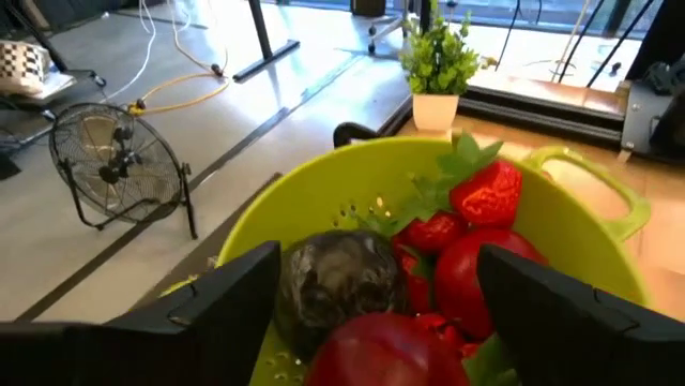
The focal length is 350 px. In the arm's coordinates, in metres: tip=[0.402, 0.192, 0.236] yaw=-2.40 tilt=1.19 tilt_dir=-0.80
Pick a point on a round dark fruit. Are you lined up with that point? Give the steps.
Round dark fruit: pixel (337, 280)
Spot straight below the gripper: (377, 288)
Error right in the image ≈ -0.014 m
Error up in the image ≈ 0.002 m
Image right, in the arm's axes = (cos(yaw), sin(yaw)) = (cos(-2.40), sin(-2.40)) = (-0.737, -0.675)
Image up, in the arm's axes = (-sin(yaw), cos(yaw)) = (0.675, -0.737)
Move = error right × image right + error up × image up = -0.014 × (-0.737, -0.675) + 0.002 × (0.675, -0.737) = (0.012, 0.008) m
Goal = tip + move = (0.402, 0.192) + (0.012, 0.008) = (0.414, 0.200) m
Distance to move = √(0.012² + 0.008²) = 0.014 m
Lined up (within 0.02 m)? 0.014 < 0.02, so yes
